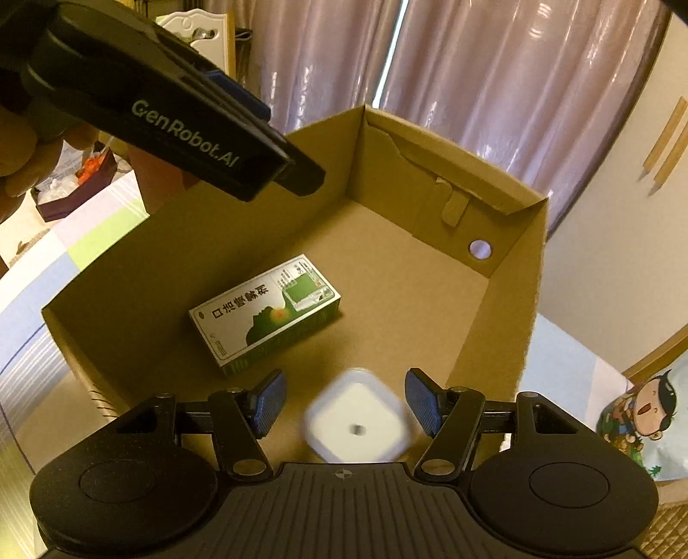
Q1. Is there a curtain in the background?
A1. Yes, a shiny, pale purplish curtain hangs in the background.

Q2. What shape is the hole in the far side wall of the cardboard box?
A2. Round.

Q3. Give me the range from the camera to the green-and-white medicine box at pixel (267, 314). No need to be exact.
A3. around 239 mm

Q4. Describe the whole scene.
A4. An open cardboard box sits on a surface covered with a checked cloth, and it holds a small green-and-white carton and a white object. Black gripper parts fill the bottom of the view, and a hand holds a black device at the upper left. Behind the box are a shiny curtain and a pale cabinet with wooden handles.

